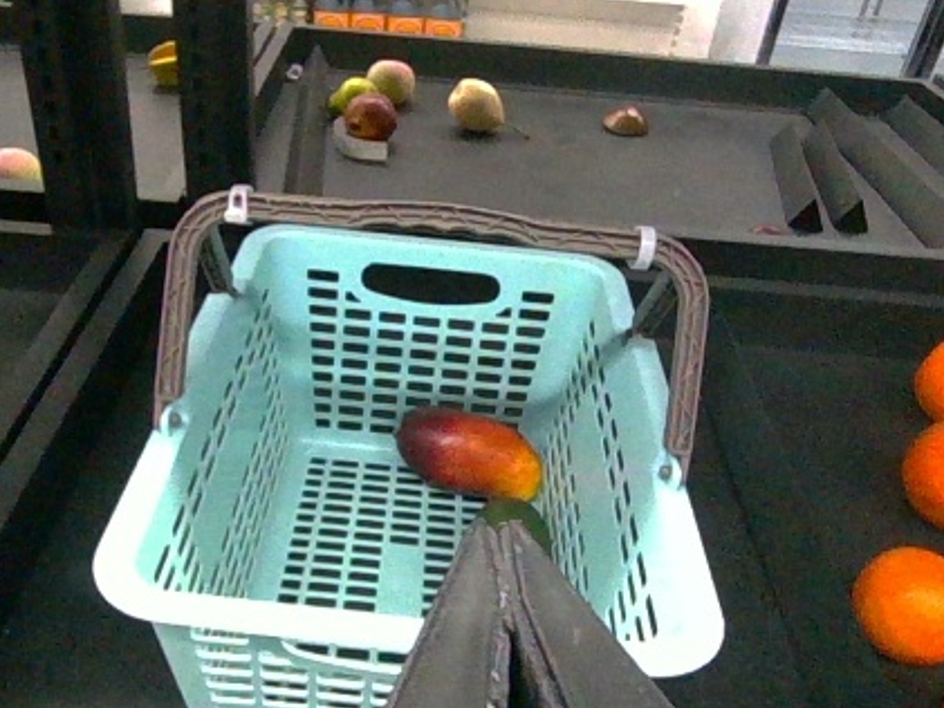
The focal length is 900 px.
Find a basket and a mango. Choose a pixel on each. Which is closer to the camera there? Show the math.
Basket: at (660, 603), depth ≈ 44.0 cm
Mango: at (469, 455), depth ≈ 70.1 cm
Compare the depths: 44.0 < 70.1
Answer: basket
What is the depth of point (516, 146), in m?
1.404
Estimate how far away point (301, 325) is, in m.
0.718
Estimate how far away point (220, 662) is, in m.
0.440
